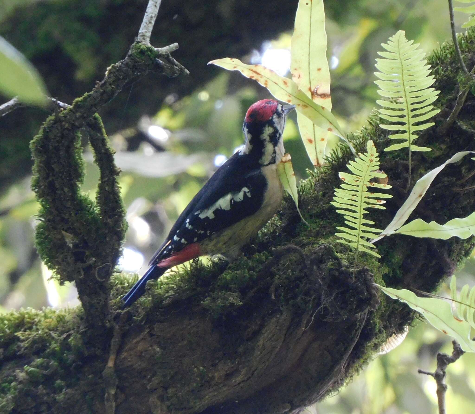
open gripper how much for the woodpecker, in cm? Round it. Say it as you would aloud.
five centimetres
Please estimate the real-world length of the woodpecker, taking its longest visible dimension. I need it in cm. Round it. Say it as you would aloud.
twenty-one centimetres
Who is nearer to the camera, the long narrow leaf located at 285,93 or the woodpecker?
the long narrow leaf
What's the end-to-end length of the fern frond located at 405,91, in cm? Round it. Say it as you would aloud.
nine centimetres
